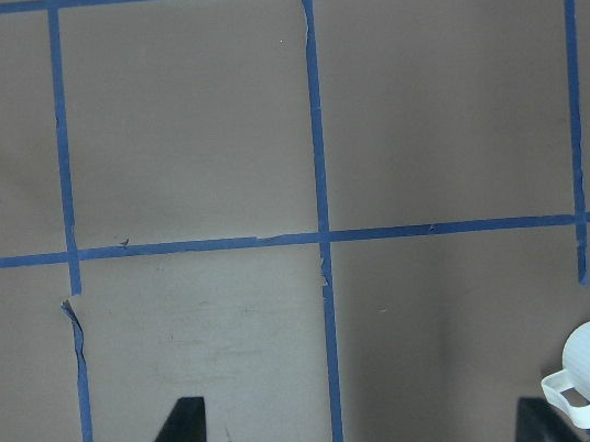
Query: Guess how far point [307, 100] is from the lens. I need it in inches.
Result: From where the picture was taken, point [307, 100] is about 19.0 inches away.
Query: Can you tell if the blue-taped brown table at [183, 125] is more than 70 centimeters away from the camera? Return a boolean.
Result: False
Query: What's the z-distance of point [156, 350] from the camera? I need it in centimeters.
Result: The camera is separated from point [156, 350] by 49.5 centimeters.
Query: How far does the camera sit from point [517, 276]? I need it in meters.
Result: The camera sees point [517, 276] at a depth of 0.472 meters.
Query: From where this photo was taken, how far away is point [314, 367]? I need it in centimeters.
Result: From where the picture was taken, point [314, 367] is about 48.6 centimeters away.
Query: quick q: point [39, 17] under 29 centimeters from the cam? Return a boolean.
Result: False
